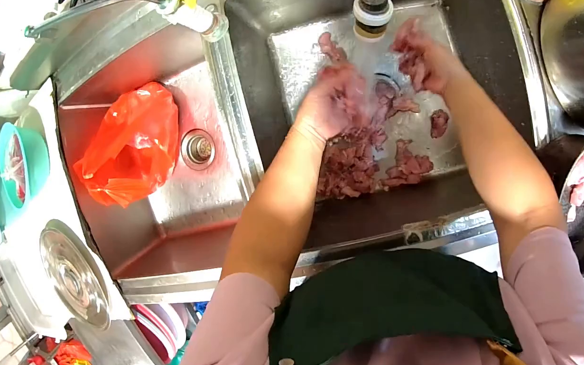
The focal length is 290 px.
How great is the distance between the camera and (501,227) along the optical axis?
0.914 feet

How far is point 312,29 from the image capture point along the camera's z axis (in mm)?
642

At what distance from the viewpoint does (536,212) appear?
23.5 cm

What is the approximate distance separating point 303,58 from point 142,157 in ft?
1.775

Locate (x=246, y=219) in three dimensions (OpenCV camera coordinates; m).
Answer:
(-0.055, 0.045, 0.350)

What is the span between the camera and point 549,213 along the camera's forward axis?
8.87 inches

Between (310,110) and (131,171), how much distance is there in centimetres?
62.8

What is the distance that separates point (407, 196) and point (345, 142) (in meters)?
0.199

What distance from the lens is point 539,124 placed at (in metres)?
0.344

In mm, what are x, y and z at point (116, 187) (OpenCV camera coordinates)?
(-351, 9, 503)

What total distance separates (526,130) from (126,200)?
763 millimetres

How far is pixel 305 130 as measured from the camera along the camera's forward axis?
0.414m

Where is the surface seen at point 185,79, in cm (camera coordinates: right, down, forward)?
(-30.2, -27.9, 73.3)

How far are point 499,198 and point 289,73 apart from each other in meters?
0.548

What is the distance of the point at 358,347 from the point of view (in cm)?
21.2

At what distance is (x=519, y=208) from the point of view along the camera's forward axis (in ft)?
0.826

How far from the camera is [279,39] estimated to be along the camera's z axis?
65.8 centimetres
